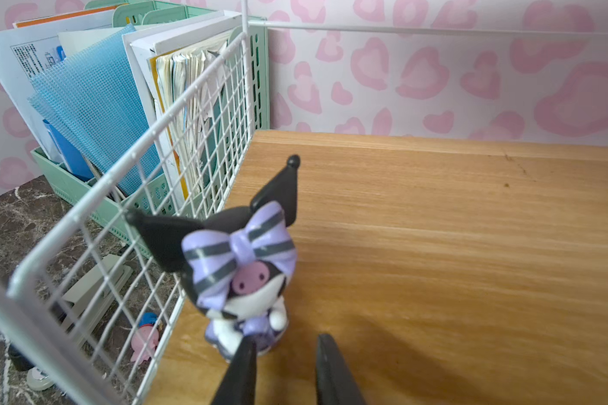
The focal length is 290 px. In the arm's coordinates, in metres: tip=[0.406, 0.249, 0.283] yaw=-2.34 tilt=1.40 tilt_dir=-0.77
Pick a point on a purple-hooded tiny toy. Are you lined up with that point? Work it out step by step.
Purple-hooded tiny toy: pixel (231, 252)
Spot straight below the gripper: (285, 375)
Gap right in the picture ~ -0.017 m
Gap up in the picture ~ 0.010 m
Picture right, in the arm's axes = (cos(yaw), sin(yaw)) = (cos(-2.34), sin(-2.34)) = (-0.696, -0.718)
Picture up, in the arm's axes = (-sin(yaw), cos(yaw)) = (0.718, -0.696)
Move = gap right * picture right + gap up * picture up = -0.017 * (-0.696, -0.718) + 0.010 * (0.718, -0.696) = (0.019, 0.005) m
Goal = tip + move = (0.406, 0.249) + (0.019, 0.005) = (0.425, 0.254) m
Length of the move = sqrt(0.019**2 + 0.005**2) = 0.01965 m
Lined up (within 0.02 m)? 0.01965 < 0.02, so yes
